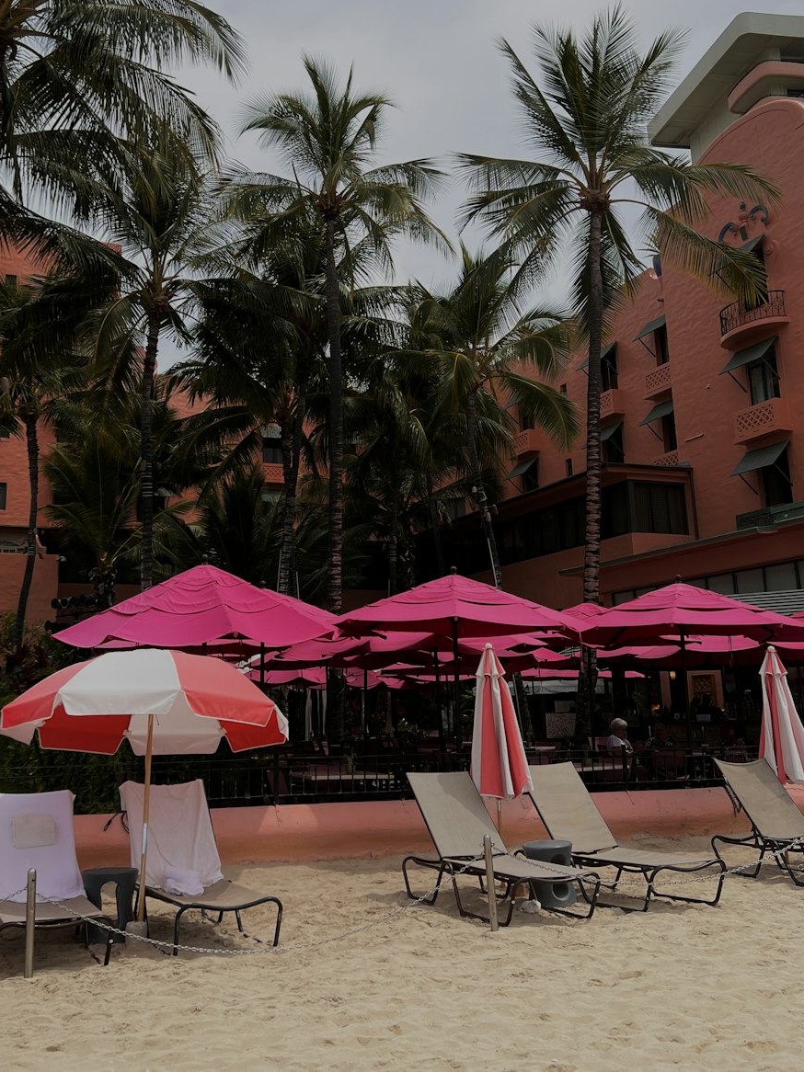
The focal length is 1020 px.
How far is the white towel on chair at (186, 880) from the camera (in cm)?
791.8
